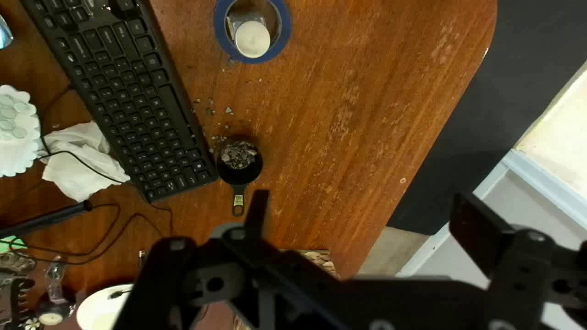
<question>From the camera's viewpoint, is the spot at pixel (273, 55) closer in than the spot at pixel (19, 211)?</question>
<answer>Yes.</answer>
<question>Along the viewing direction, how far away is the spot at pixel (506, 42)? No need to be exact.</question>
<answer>1.39 m.</answer>
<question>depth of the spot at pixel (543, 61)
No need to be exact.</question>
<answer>1.48 m.</answer>
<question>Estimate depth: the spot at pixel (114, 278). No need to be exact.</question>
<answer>0.72 m.</answer>
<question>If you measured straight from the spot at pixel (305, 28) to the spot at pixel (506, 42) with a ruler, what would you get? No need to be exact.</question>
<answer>1.27 m.</answer>
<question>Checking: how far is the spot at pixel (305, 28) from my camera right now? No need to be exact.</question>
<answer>0.51 m.</answer>
